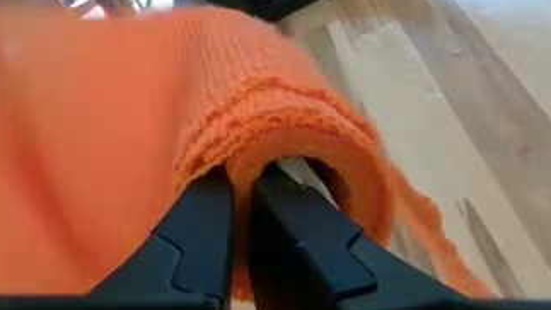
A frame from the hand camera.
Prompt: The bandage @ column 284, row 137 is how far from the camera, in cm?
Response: 9.9 centimeters

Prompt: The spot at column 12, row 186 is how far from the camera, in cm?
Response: 13.4 centimeters

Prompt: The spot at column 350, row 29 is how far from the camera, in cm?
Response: 51.4 centimeters

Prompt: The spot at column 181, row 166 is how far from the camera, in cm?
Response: 10.1 centimeters

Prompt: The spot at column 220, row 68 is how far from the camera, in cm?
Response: 12.1 centimeters

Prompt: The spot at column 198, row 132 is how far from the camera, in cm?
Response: 10.4 centimeters

